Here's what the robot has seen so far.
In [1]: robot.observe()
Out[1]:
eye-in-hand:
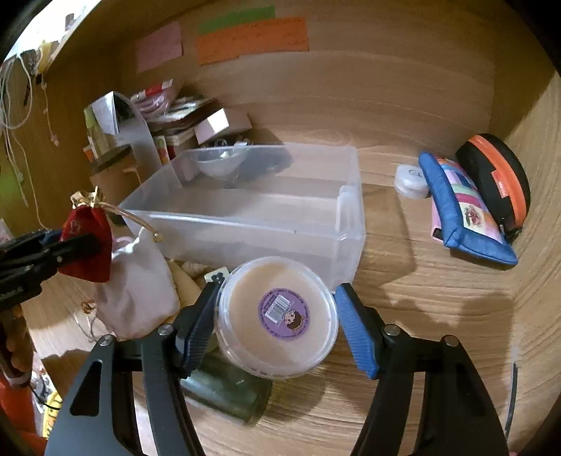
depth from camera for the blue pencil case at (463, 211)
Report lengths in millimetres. About 166 millimetres
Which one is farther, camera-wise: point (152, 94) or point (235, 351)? Point (152, 94)
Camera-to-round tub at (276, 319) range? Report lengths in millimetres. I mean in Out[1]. About 97 millimetres
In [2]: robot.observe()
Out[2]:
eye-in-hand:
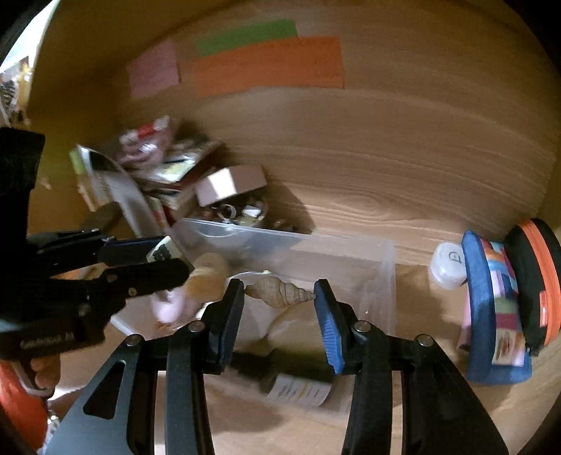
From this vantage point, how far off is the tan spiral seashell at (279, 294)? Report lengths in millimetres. About 119 millimetres
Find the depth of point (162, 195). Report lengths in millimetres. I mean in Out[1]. About 268 millimetres
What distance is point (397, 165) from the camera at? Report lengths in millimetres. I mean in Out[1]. About 315 millimetres
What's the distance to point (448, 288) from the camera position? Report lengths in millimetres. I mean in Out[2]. About 215 millimetres
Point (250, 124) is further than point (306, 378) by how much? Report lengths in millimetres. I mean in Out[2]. About 135 millimetres
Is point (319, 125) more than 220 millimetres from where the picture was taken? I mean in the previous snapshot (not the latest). Yes
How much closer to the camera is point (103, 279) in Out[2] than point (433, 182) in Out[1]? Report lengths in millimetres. 148 millimetres
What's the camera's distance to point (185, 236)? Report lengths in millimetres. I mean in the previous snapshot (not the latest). About 192 millimetres
